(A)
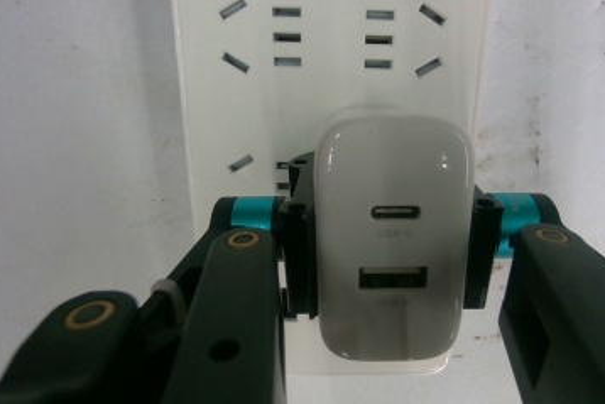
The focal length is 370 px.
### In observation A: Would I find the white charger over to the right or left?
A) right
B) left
A

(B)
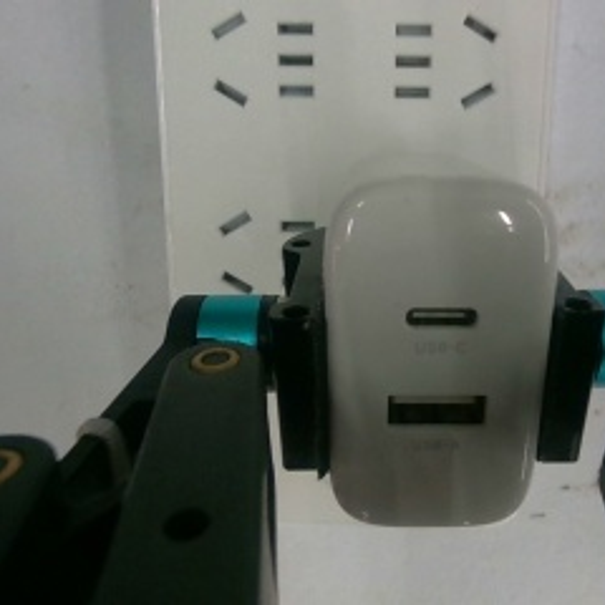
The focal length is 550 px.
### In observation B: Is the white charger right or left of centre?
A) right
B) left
A

